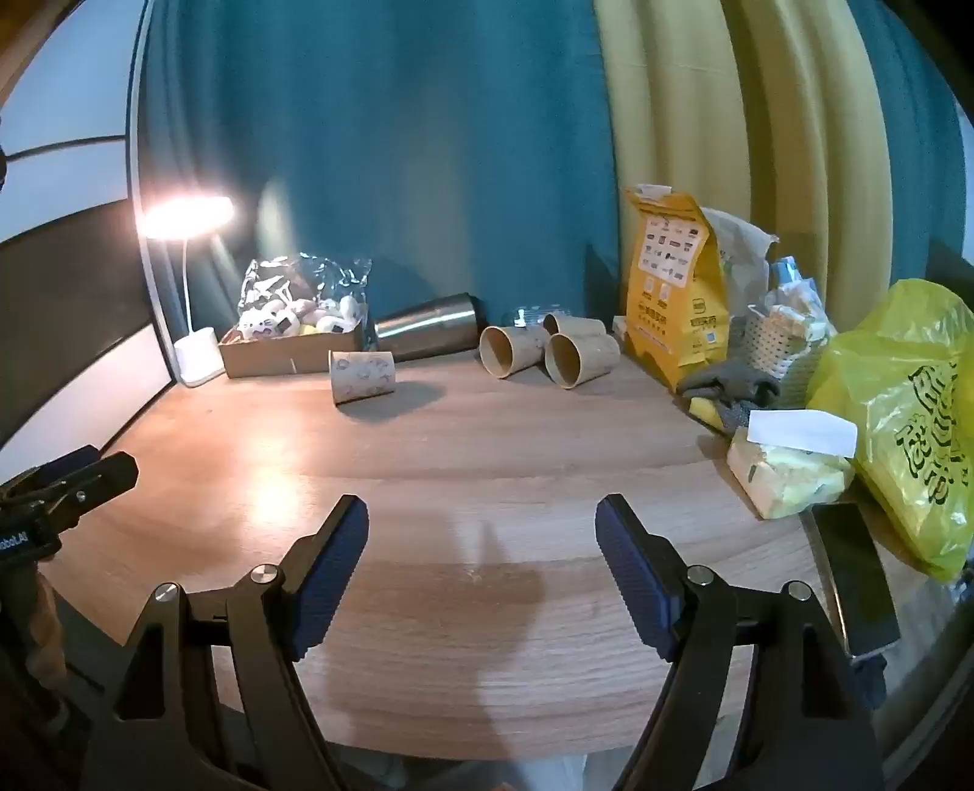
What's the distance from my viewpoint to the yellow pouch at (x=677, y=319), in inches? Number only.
16.3
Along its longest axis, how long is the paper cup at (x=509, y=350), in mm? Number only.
92
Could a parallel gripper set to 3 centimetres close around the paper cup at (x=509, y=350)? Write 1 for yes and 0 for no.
0
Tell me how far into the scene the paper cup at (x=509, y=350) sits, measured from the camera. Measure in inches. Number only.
21.0
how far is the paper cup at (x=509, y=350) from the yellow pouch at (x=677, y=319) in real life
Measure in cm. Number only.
23.7
